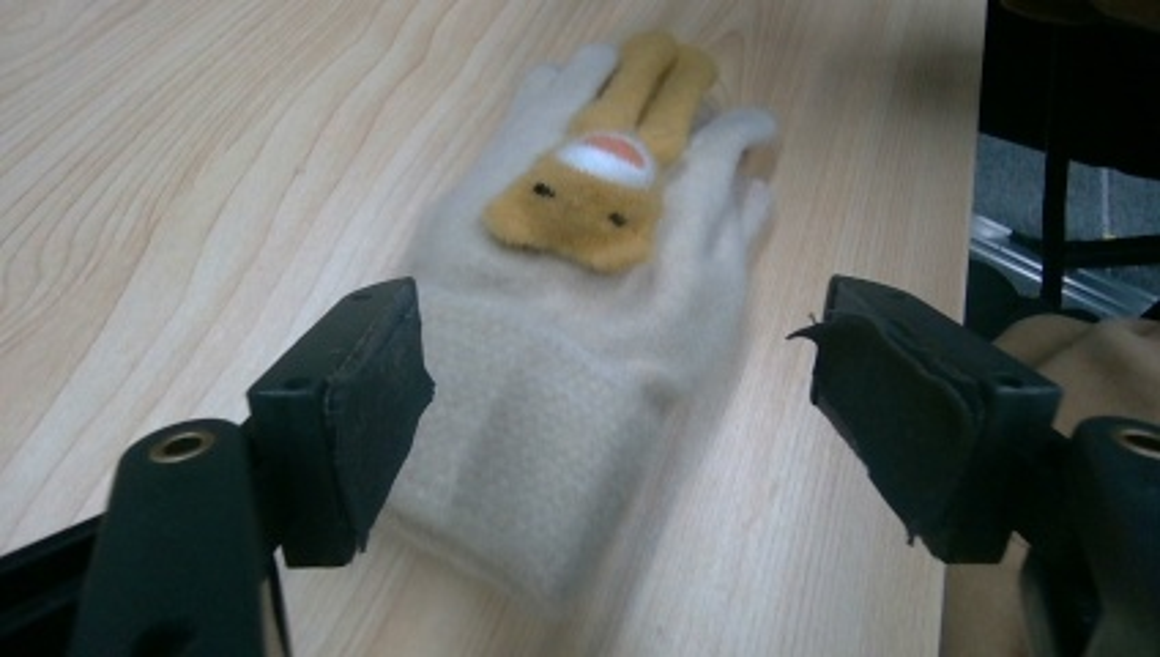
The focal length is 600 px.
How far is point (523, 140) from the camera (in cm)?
19.1
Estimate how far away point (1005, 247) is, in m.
1.099
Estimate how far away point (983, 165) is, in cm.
121.7
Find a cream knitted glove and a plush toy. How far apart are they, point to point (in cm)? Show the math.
Cream knitted glove: pixel (570, 349), depth ≈ 13.9 cm
Plush toy: pixel (578, 212), depth ≈ 14.4 cm
Offset in the image plane ≈ 3.3 cm
Depth offset = 14.4 - 13.9 = 0.5 cm
Total distance = sqrt(offset in the image plane^2 + depth offset^2) = sqrt(3.3^2 + 0.5^2) = 3.3 cm
